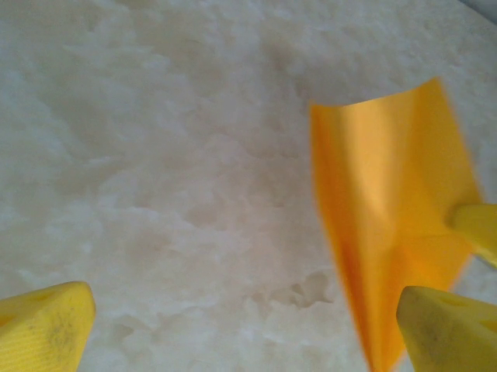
In the wrist camera image, the vertical offset of the orange paper sheet at 392,164 from the gripper's pointing line is 3 millimeters up.
Projected onto the approach axis, the distance from the fingertips to the orange paper sheet at 392,164 comes to 106 millimeters.
From the hand's current position, the orange paper sheet at 392,164 is to the right.
